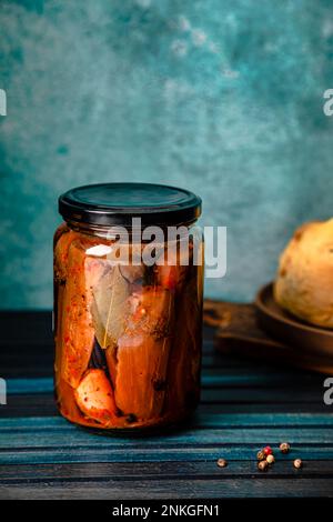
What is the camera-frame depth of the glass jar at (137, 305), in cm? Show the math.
Opposite edges: (128, 182), (128, 429)
Physical span parallel to the image plane: about 14.7 cm
Apparent span = 429 - 182 = 247 px
Focal length: about 1260 px
Depth = focal length * physical span / apparent span = 1260 * 14.7 / 247 = 75.0 cm
